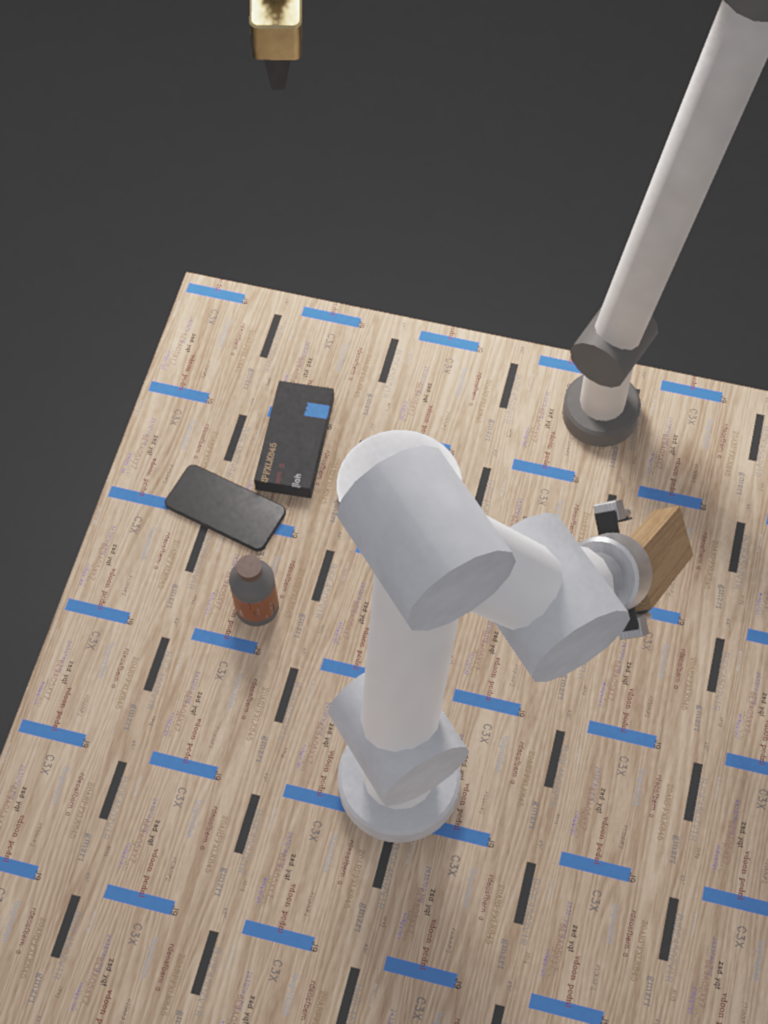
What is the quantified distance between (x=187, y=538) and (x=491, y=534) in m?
0.794

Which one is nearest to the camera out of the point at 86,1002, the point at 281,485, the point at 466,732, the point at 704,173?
the point at 704,173

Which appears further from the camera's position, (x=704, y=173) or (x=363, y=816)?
(x=363, y=816)

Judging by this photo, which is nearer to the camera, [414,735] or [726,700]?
[414,735]

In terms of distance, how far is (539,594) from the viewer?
1467mm

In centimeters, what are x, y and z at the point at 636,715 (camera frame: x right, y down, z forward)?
(30.0, 24.2, 196.7)

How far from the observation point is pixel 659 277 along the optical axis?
182.6 centimetres

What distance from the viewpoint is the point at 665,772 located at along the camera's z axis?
76.12 inches

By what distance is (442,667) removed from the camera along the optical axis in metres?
1.566

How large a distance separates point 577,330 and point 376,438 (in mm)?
1050

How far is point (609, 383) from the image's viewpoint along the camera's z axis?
6.590ft

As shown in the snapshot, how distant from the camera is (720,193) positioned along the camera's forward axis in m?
3.232

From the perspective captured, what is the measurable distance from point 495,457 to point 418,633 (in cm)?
69.3

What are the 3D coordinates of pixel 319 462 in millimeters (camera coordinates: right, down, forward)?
(-83, -64, 2131)

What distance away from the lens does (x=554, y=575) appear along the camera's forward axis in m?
1.481

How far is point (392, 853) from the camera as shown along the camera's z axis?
1893 millimetres

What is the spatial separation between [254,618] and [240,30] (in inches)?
72.50
